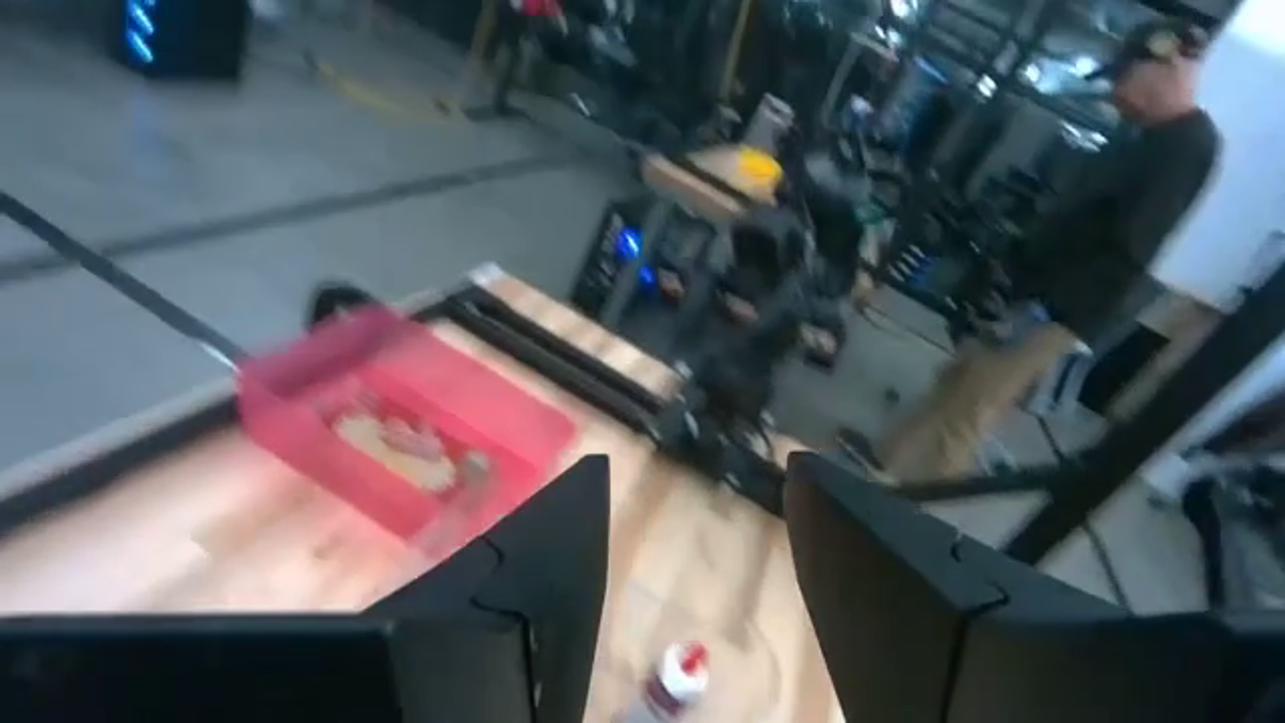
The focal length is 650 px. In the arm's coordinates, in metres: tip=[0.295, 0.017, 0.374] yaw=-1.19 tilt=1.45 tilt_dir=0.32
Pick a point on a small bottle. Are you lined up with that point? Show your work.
Small bottle: pixel (675, 683)
Going straight down, the gripper lands: below the picture
Offset right in the picture ≈ 0.136 m
Offset up in the picture ≈ 0.190 m
Picture right, in the arm's axes = (cos(yaw), sin(yaw)) = (cos(-1.19), sin(-1.19)) = (0.372, -0.928)
Picture up, in the arm's axes = (-sin(yaw), cos(yaw)) = (0.928, 0.372)
Move = offset right × picture right + offset up × picture up = 0.136 × (0.372, -0.928) + 0.190 × (0.928, 0.372) = (0.227, -0.056) m
Goal = tip + move = (0.295, 0.017) + (0.227, -0.056) = (0.522, -0.039) m
Distance to move = √(0.227² + (-0.056)²) = 0.234 m
Lined up (within 0.02 m)? 0.234 ≥ 0.02, so no
